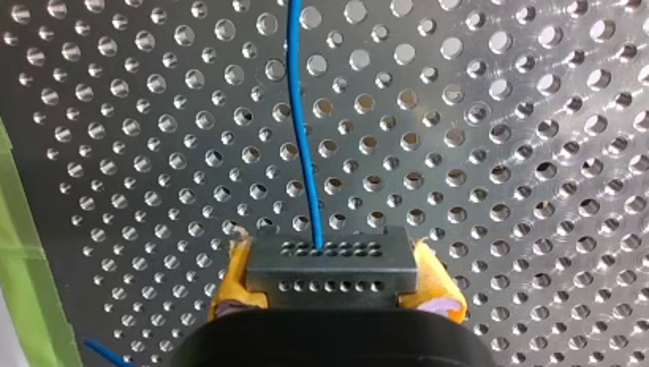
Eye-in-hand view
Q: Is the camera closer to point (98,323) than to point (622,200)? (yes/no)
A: No.
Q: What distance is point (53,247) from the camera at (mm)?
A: 283mm.
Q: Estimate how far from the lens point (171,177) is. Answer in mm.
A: 253mm.
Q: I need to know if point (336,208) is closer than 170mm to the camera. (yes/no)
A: No.
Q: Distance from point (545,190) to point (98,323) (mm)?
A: 272mm.
